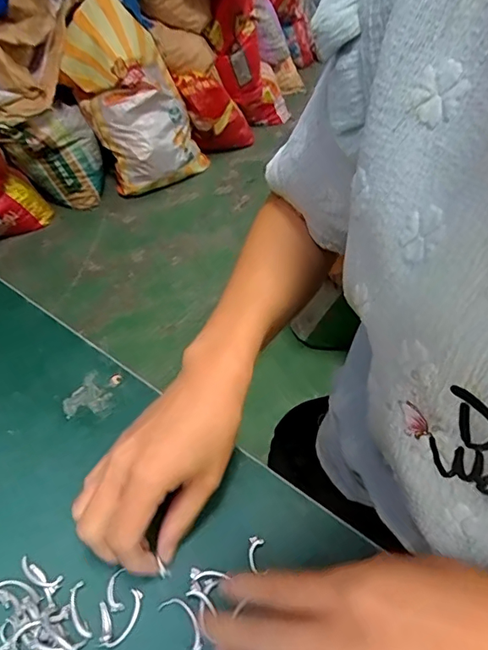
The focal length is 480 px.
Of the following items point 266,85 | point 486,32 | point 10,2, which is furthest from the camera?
point 266,85

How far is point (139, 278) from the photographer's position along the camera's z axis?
1.500 m

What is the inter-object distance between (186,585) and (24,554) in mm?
102

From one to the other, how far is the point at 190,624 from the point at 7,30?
70.01 inches

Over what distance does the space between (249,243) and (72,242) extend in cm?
144.4

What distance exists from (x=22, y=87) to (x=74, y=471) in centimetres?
158.0

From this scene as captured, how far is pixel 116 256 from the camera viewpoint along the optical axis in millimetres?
1558

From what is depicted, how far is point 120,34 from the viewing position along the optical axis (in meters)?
1.585

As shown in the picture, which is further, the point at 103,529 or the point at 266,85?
the point at 266,85

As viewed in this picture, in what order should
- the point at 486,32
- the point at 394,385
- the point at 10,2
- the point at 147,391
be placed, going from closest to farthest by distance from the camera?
the point at 486,32 < the point at 394,385 < the point at 147,391 < the point at 10,2

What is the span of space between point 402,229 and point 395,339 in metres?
0.051

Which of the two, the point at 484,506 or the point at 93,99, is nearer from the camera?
the point at 484,506

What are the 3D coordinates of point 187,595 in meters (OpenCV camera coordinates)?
(-0.032, 0.155, 0.274)

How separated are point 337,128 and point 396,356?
0.431ft

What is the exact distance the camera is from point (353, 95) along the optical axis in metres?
0.252

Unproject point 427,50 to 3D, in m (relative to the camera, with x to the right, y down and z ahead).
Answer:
(0.077, -0.116, 0.204)

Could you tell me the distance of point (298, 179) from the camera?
0.346 metres

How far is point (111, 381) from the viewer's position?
1.213 ft

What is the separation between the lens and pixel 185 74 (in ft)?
5.556

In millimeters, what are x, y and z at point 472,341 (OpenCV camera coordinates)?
(94, 7, 197)

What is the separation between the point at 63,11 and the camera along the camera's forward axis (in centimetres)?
157.6

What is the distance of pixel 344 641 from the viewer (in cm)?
20.4

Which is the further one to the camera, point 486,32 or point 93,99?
point 93,99
